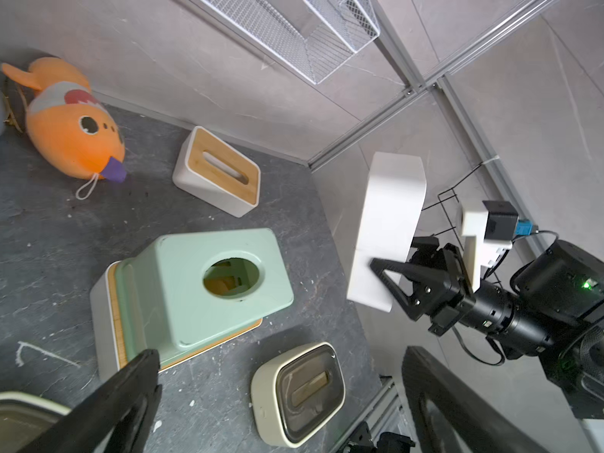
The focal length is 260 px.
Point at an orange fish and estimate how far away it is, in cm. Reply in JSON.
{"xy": [76, 137], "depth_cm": 33.5}
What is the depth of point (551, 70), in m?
0.59
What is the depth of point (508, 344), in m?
0.30
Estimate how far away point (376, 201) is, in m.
0.28
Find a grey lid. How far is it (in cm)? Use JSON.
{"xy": [311, 389], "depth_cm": 48.0}
